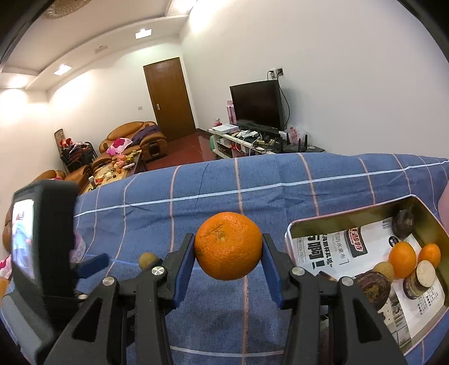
- depth of the tin
Tell me briefly.
- Depth: 147 millimetres.
- depth of the orange
Tell me briefly.
- Depth: 95 millimetres.
- How wide do my fingers need to spread to hold the orange? Tell me briefly.
- I'd put it at 43 millimetres.
